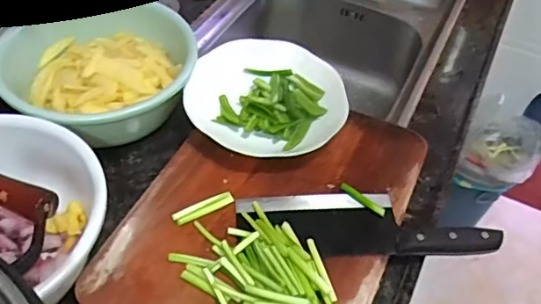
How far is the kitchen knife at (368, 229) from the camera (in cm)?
60.1
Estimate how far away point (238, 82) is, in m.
0.692
